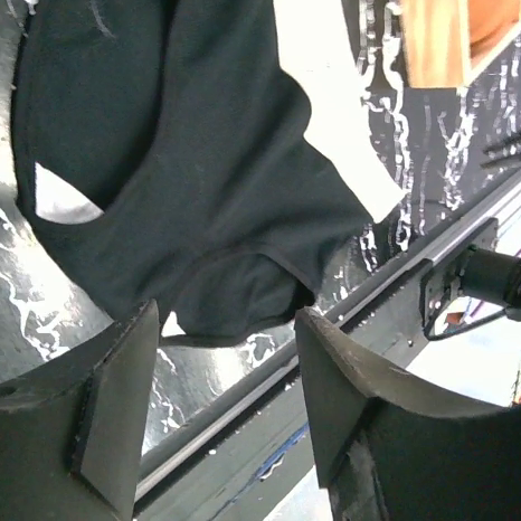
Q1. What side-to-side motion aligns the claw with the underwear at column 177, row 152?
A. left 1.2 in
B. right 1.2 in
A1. A. left 1.2 in

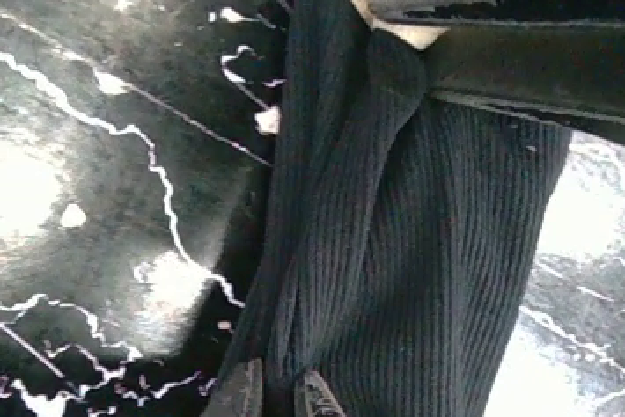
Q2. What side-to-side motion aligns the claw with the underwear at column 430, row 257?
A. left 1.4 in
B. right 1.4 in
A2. B. right 1.4 in

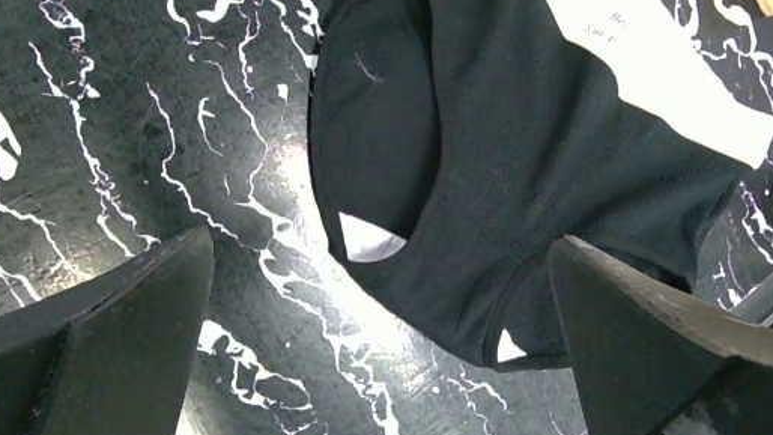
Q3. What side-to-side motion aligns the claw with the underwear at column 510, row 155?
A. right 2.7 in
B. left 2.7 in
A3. A. right 2.7 in

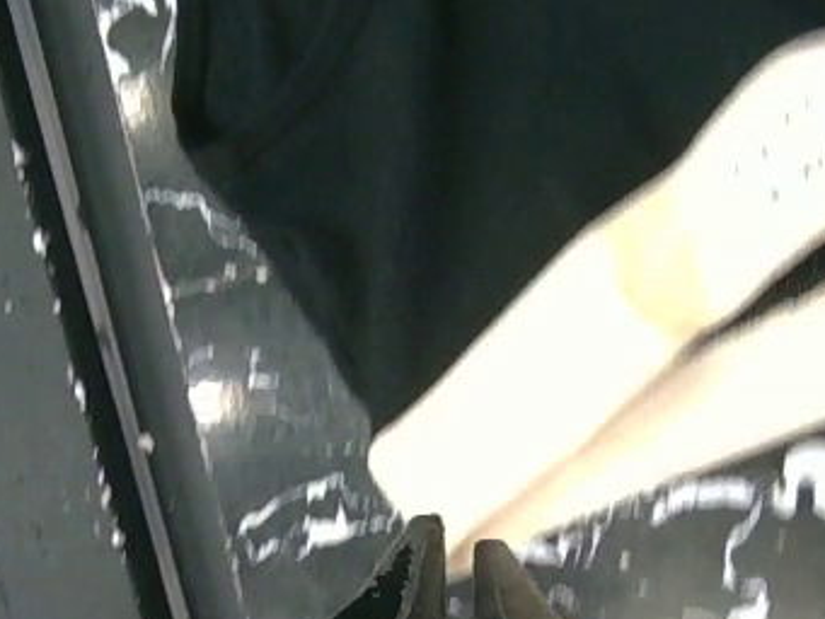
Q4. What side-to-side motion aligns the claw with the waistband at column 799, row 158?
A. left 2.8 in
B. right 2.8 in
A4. B. right 2.8 in

